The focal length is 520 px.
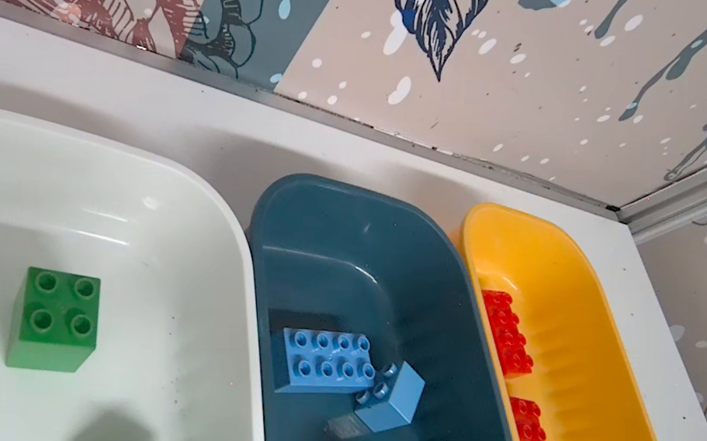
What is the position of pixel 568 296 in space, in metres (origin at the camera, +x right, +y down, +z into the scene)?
(0.171, 0.062, 0.486)

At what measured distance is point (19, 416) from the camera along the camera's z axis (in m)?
0.203

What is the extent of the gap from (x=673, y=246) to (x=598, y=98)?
0.954 feet

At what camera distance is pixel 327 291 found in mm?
360

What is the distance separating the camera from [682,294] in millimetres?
761

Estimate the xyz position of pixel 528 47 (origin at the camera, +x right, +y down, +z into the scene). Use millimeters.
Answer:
(141, -136, 506)

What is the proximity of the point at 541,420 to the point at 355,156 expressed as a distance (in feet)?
0.825

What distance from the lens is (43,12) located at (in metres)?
0.331

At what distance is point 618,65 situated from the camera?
1.816 feet

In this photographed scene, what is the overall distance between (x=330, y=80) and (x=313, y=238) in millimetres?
170

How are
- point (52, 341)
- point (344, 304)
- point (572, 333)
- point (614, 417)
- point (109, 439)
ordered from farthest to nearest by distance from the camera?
point (572, 333)
point (614, 417)
point (344, 304)
point (109, 439)
point (52, 341)

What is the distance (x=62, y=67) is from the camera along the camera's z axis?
0.983 feet

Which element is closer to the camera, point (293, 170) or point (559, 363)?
point (293, 170)

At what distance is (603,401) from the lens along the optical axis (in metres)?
0.449

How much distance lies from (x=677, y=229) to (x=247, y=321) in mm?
711

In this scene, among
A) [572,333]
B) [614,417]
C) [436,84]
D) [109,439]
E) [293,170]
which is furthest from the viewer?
[436,84]

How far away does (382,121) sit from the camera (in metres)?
0.524

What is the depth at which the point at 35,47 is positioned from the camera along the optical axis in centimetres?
29.3

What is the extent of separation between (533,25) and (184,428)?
41.0 centimetres

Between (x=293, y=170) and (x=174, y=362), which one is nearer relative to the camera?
(x=174, y=362)

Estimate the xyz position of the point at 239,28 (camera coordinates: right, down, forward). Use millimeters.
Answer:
(-89, -135, 396)

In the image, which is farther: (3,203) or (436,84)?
(436,84)

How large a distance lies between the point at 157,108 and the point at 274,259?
0.123 m
